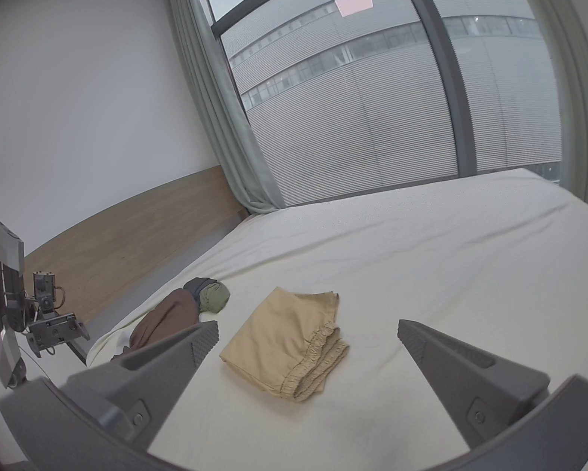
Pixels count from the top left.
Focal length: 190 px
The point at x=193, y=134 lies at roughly 125.4 cm from the camera.
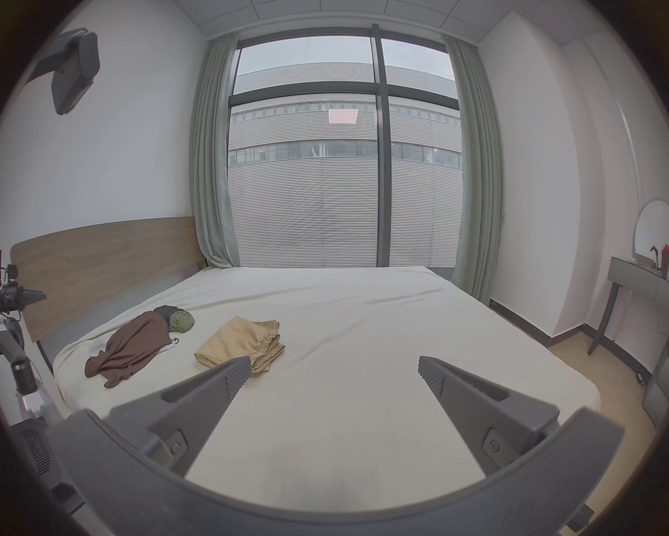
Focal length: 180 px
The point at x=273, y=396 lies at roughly 36.1 cm from the camera.
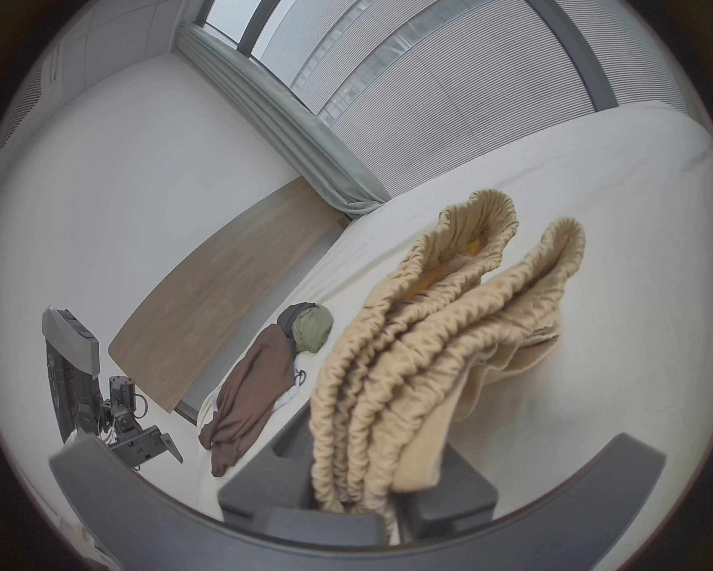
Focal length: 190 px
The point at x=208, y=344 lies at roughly 69.2 cm from the camera.
